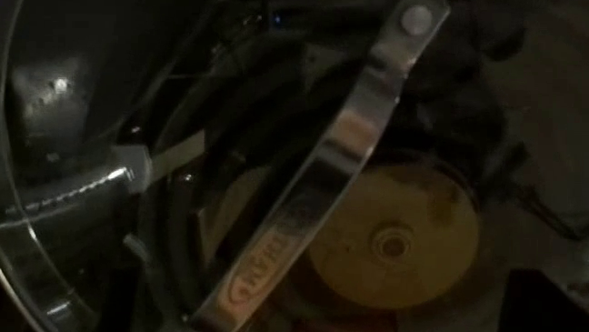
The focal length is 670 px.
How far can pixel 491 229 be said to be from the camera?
9.60 inches

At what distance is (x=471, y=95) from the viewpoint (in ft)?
0.742

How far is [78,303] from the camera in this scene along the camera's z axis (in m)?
0.262

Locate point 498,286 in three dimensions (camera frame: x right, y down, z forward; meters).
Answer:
(0.073, 0.044, 0.253)

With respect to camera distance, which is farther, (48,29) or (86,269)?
(86,269)

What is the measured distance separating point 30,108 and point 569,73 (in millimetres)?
182

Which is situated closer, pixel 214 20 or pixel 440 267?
pixel 214 20

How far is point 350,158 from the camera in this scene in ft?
0.519

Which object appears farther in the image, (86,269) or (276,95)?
(86,269)

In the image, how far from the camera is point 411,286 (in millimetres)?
252

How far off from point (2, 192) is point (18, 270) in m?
0.031

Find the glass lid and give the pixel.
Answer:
(571, 164)

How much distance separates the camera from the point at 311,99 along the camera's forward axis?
0.758 ft

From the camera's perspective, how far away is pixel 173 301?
255 millimetres

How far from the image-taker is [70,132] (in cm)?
24.3

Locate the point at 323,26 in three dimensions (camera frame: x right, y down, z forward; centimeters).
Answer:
(0.8, -4.5, 22.3)

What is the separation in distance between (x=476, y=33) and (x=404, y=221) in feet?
0.219

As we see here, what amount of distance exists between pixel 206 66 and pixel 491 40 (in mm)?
90
